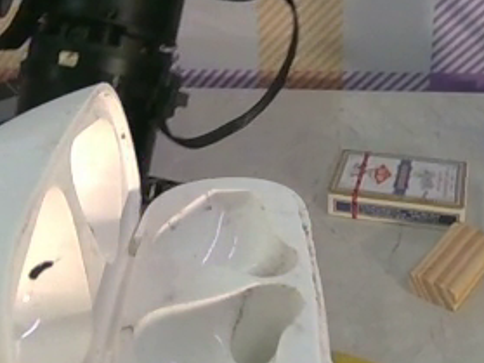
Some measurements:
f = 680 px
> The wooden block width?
31 millimeters, roughly.
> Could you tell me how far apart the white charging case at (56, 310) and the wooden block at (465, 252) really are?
Straight line: 372 millimeters.
